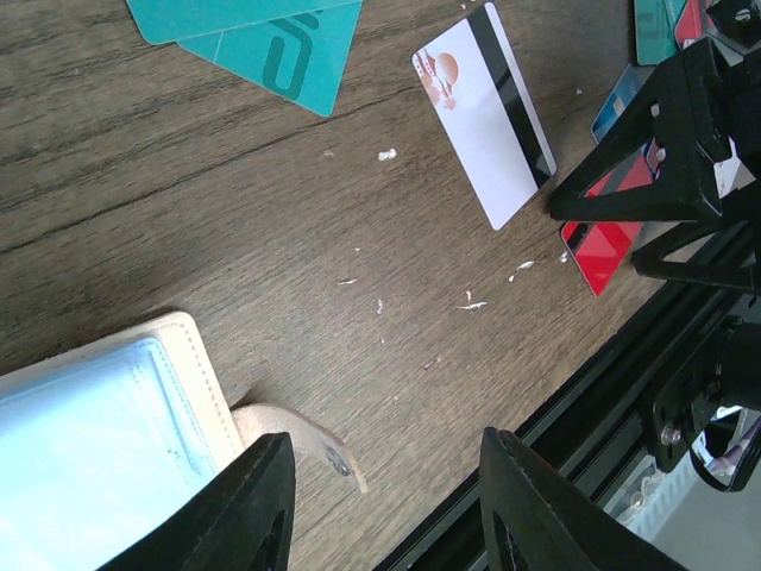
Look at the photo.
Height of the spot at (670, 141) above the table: 62 millimetres
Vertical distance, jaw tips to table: 82 millimetres
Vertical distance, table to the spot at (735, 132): 71 millimetres
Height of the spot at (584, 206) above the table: 23 millimetres
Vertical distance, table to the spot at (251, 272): 0 millimetres
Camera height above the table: 157 millimetres
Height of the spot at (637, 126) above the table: 42 millimetres
